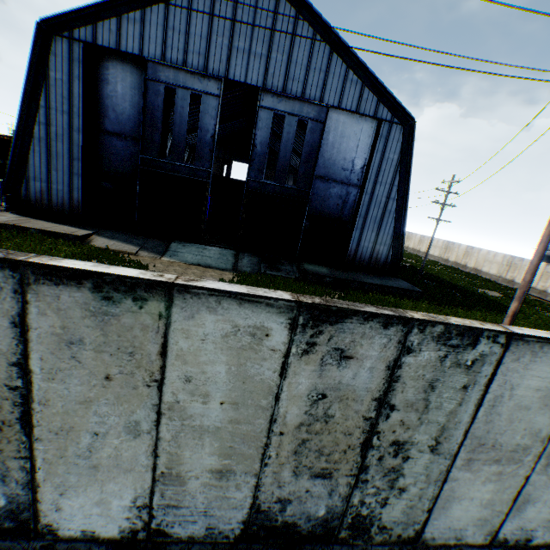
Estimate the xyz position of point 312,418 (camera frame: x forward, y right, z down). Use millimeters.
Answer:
(3123, 425, 1625)

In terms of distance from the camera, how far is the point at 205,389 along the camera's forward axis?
2.88 meters

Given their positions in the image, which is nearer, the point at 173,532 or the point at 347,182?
the point at 173,532

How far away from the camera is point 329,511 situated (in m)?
3.58

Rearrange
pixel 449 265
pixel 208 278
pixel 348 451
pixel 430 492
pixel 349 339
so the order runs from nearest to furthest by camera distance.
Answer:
pixel 349 339 < pixel 348 451 < pixel 430 492 < pixel 208 278 < pixel 449 265

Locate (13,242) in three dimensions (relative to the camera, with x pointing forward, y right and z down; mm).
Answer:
(13000, -12370, -1523)

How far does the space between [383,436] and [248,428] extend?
64.3 inches

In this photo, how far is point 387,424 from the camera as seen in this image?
3262 millimetres

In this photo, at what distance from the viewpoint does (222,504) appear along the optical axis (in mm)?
3355

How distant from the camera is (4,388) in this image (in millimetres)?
2658

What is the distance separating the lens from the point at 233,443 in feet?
10.2

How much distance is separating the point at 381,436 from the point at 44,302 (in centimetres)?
386

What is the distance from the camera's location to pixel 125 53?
1627 centimetres

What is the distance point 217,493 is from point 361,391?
6.98 feet

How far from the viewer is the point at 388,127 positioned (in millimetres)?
18922

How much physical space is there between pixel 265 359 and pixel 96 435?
1.97 m

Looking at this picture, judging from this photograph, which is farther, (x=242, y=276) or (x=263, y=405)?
(x=242, y=276)

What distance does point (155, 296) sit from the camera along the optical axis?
8.37 feet

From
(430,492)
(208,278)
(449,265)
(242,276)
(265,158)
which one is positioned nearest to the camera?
(430,492)

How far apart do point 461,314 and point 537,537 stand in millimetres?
14440

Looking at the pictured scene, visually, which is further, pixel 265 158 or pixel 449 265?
pixel 449 265

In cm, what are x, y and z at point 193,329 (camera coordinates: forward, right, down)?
(268, -79, 53)

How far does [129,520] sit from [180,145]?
1895 centimetres
